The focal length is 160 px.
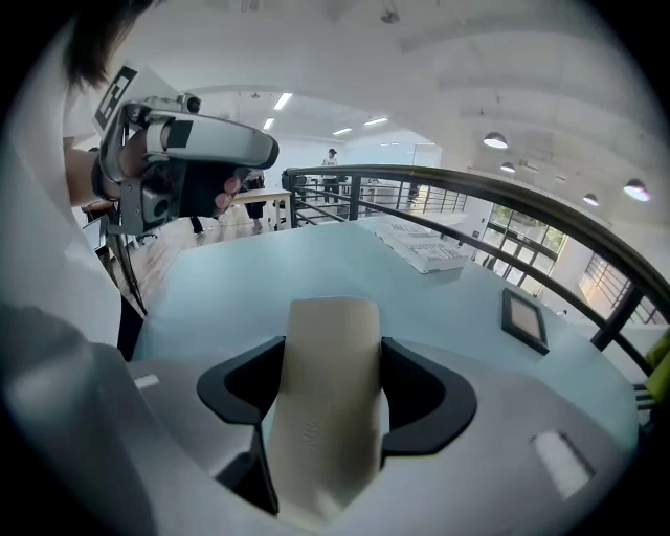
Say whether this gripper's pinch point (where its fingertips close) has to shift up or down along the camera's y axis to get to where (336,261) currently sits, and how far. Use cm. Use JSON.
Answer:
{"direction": "up", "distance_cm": 5.2}

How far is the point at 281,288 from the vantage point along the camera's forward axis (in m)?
0.271

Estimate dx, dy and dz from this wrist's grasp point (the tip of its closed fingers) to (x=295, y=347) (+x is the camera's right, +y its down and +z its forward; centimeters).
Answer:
(-1.5, -0.6, -2.9)

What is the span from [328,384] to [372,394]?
0.024 m

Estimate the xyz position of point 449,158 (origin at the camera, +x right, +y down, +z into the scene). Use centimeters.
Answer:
(324.8, -293.2, 347.4)

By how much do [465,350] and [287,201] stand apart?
188.3 cm

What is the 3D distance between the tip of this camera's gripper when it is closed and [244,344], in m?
0.137

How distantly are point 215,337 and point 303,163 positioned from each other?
5.906m

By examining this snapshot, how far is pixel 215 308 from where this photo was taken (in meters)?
0.214

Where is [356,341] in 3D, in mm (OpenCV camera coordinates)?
(10, 42, 76)

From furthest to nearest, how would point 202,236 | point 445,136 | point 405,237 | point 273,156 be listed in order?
point 445,136 > point 202,236 > point 405,237 > point 273,156

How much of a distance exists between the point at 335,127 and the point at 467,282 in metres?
6.169

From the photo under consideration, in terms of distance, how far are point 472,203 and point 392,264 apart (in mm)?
6453

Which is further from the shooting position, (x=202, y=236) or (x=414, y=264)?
(x=202, y=236)

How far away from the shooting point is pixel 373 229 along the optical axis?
57.8 cm

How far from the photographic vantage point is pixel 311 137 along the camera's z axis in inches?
175.96

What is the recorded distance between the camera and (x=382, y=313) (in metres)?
0.231

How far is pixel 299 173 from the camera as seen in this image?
1819 mm

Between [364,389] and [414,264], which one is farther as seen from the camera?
[414,264]

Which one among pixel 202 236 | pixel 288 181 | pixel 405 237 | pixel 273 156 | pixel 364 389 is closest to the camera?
pixel 364 389

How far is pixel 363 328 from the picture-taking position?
82 mm

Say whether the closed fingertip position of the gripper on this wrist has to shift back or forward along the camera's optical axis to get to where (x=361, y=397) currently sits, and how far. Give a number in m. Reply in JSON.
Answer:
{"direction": "back", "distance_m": 0.042}

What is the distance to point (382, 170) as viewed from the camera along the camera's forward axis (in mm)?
748

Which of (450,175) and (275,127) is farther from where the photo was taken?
(275,127)

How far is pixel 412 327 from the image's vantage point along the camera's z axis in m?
0.208

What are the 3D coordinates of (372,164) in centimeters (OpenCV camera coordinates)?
(20.7, -55.6, 82.1)

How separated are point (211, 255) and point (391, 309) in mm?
447
